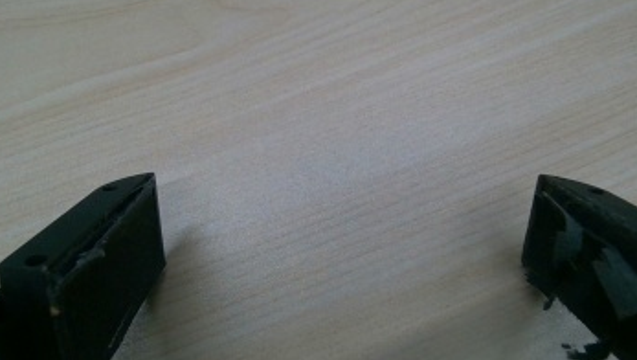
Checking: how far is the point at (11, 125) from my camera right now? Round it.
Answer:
about 5 in
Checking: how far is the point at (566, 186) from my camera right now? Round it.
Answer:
about 3 in
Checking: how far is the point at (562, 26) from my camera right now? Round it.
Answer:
about 5 in
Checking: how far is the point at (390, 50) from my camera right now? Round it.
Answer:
about 5 in
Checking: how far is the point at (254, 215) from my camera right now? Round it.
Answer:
about 4 in
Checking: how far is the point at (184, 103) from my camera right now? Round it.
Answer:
about 5 in
